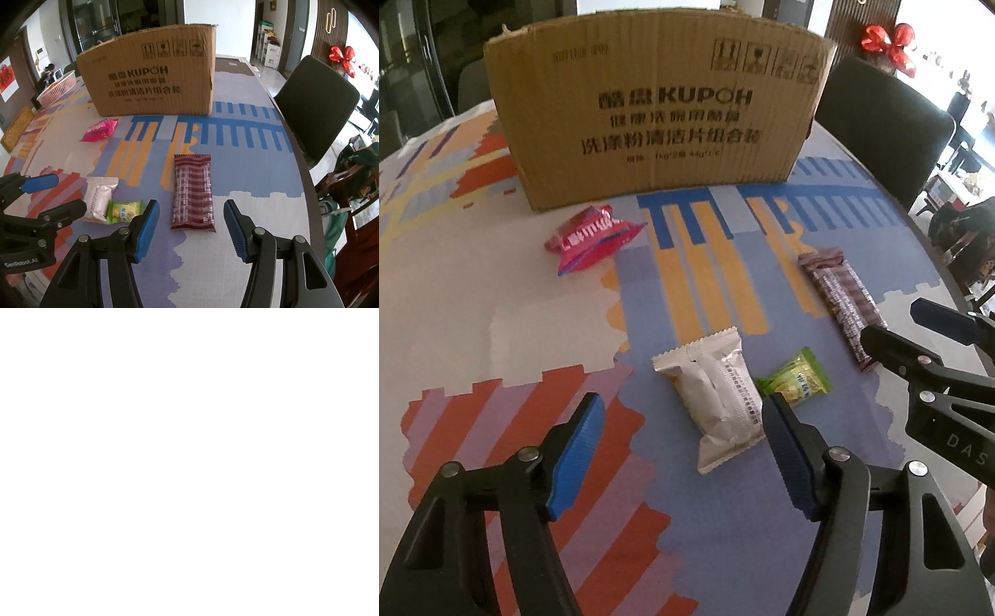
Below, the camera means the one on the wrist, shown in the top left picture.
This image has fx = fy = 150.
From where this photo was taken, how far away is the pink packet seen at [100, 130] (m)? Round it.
0.19 m.
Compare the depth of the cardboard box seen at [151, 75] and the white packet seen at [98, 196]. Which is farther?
The cardboard box.
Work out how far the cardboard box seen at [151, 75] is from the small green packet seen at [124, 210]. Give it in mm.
182 mm.
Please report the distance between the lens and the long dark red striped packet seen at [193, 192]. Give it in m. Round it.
0.16 m.
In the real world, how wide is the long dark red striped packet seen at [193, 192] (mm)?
40 mm.
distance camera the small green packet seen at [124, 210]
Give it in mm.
140 mm.
